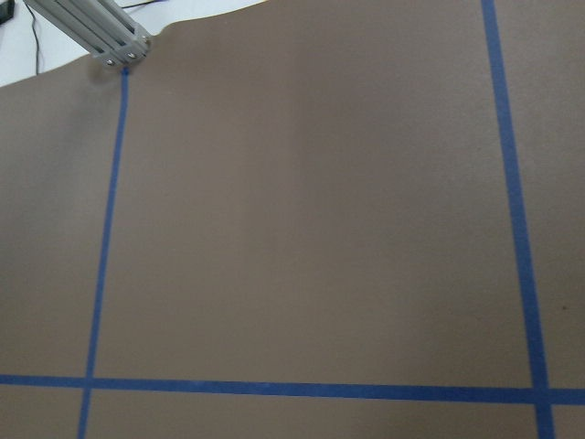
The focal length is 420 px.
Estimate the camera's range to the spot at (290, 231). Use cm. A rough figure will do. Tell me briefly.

It's roughly 38 cm from the lens.

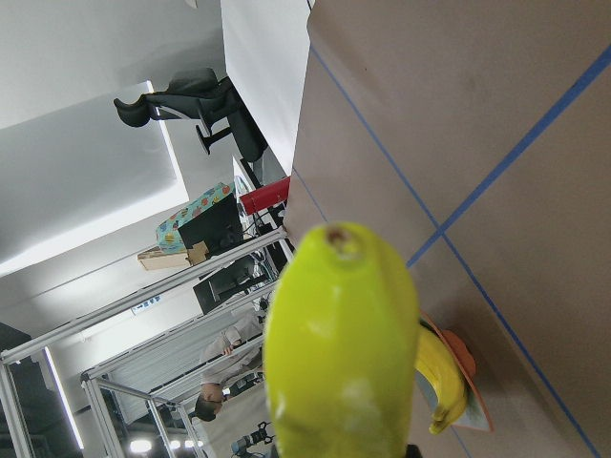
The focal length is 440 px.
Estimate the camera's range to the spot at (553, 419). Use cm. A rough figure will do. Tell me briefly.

It's roughly 60 cm from the lens.

